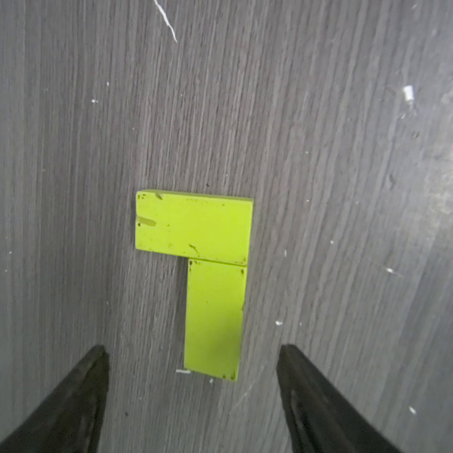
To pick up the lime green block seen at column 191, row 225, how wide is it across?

The lime green block seen at column 191, row 225: about 3.1 cm.

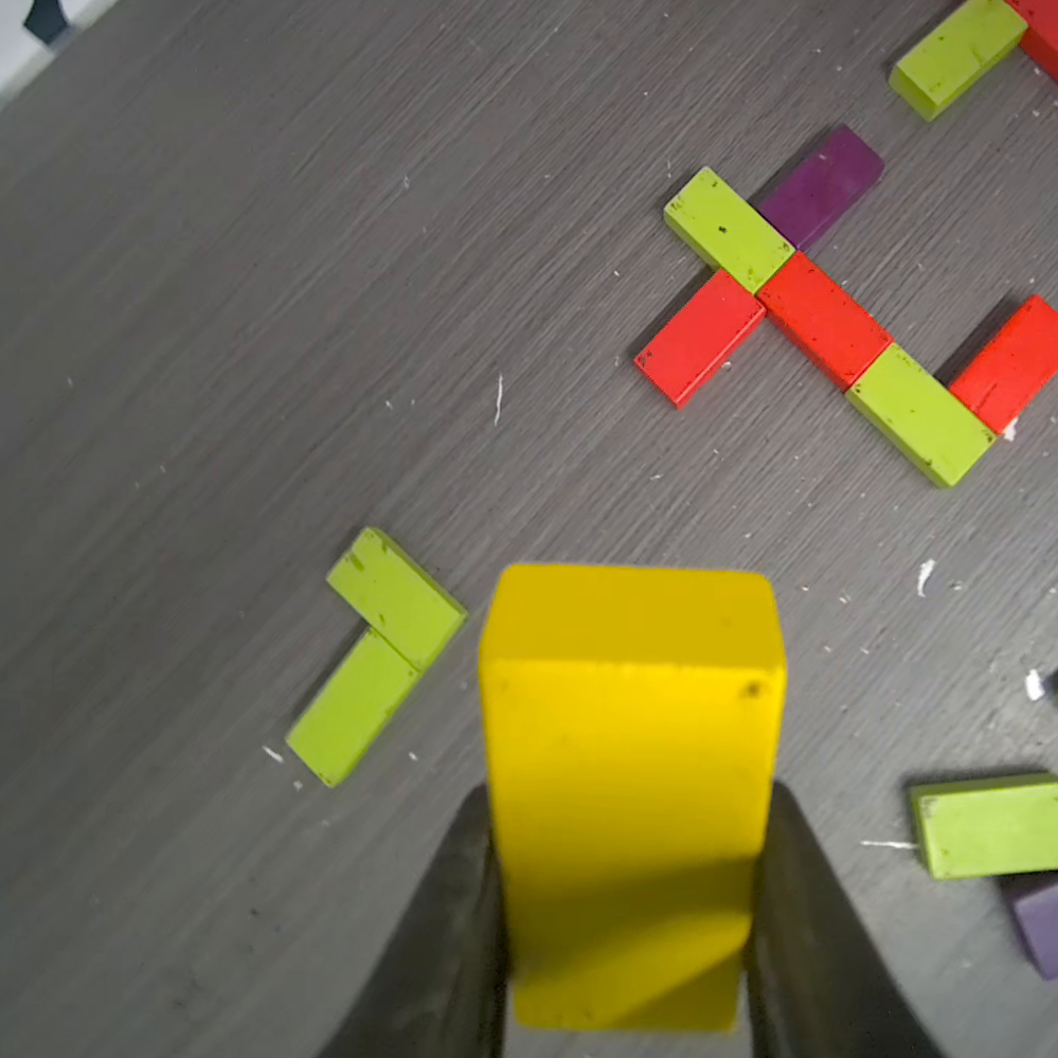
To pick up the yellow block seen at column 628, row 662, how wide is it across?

The yellow block seen at column 628, row 662: about 2.9 cm.

